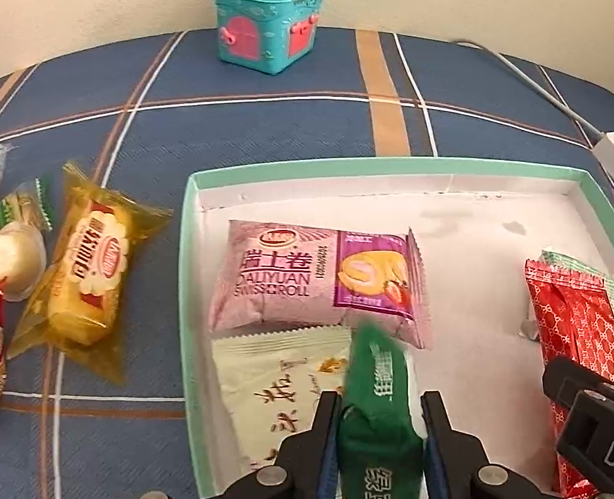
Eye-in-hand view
* **the green-rimmed white tray at (186, 281) depth value:** 0.18m
* **range to the cream packet at (278, 389):** 0.16m
* **proximity winner the teal toy box at (271, 20) vs the pink Swiss roll packet at (284, 275):** The pink Swiss roll packet
* **the spot at pixel (282, 246) depth:** 0.19m
* **camera-to-spot at pixel (159, 311) distance:** 0.20m
* **camera range to the green snack packet at (381, 477):** 0.08m
* **estimated depth of the spot at pixel (484, 63):** 0.38m
